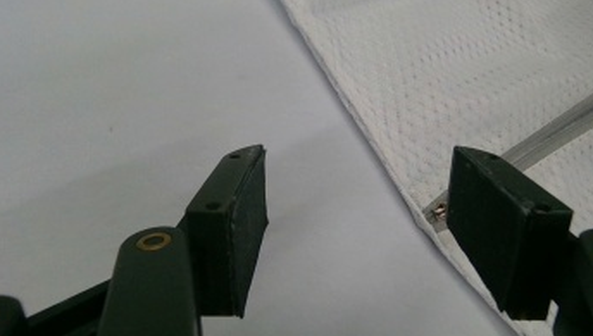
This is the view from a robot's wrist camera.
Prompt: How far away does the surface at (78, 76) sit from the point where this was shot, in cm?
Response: 15.2

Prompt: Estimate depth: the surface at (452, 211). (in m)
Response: 0.105

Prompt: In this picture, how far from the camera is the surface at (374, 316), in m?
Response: 0.141

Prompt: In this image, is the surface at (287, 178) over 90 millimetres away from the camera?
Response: yes

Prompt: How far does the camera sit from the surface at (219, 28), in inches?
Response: 6.9

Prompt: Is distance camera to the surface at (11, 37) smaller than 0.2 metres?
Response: yes

